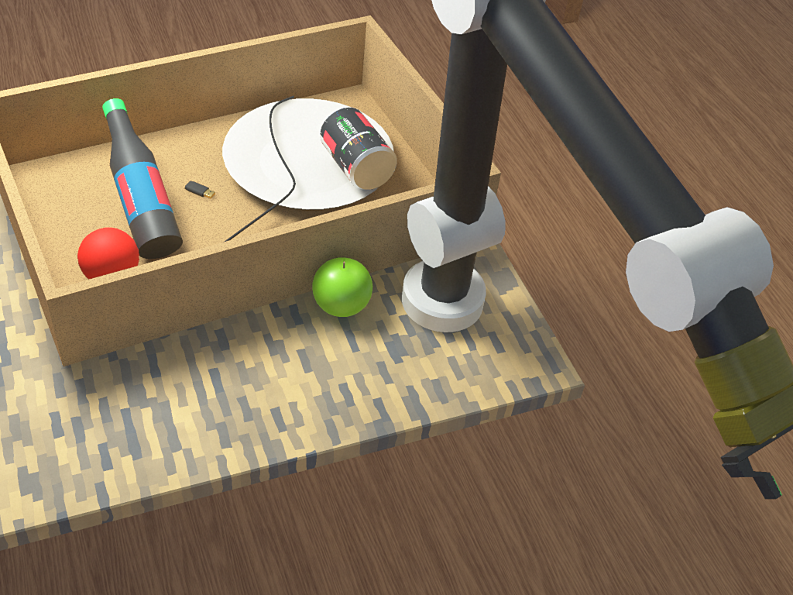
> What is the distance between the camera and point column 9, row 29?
Approximately 2.82 m
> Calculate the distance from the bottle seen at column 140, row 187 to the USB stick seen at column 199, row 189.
Approximately 0.13 m
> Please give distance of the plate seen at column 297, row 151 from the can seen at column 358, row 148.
Approximately 0.15 m
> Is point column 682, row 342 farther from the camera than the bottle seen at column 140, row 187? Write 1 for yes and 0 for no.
1
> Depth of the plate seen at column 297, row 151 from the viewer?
Approximately 1.53 m
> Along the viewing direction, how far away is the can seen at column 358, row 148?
Approximately 1.42 m
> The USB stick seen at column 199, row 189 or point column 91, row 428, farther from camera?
The USB stick seen at column 199, row 189
